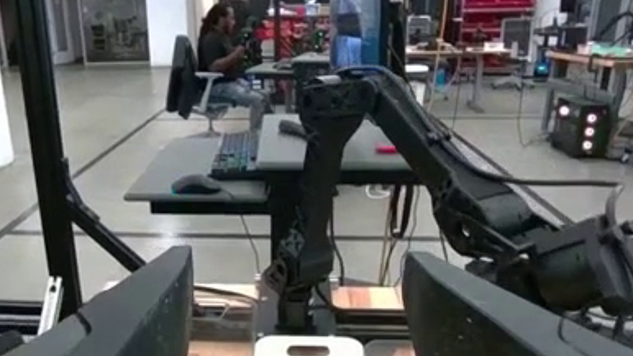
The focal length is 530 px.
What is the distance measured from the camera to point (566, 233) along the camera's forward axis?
0.47 meters

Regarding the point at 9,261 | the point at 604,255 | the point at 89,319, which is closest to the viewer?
the point at 89,319

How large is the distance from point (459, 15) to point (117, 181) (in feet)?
11.65

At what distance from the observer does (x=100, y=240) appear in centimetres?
76.3

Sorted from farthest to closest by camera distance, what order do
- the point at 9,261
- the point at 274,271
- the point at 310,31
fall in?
the point at 310,31 > the point at 9,261 > the point at 274,271

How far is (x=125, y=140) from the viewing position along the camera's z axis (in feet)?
15.62

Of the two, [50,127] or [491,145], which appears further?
[491,145]

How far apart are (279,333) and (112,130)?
438.1 cm

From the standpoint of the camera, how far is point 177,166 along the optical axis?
1.43m

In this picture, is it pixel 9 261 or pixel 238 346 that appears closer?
pixel 238 346

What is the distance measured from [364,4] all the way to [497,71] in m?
4.95

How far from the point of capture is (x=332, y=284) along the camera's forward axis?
966mm

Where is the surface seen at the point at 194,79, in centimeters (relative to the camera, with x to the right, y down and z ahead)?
(-92.6, -74.0, 392.8)

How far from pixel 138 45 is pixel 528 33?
379.1cm

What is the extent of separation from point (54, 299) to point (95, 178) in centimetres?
338.8

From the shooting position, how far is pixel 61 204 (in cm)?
73.9

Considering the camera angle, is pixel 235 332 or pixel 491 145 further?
pixel 491 145

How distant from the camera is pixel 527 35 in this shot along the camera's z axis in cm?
531.7

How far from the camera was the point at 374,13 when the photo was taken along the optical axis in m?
1.08

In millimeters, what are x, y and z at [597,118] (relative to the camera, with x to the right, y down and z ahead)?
(2280, -483, 4661)

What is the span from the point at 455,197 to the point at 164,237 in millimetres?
2692

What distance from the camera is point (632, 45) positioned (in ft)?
15.95

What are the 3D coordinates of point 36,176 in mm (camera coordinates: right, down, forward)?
(-402, -2, 720)
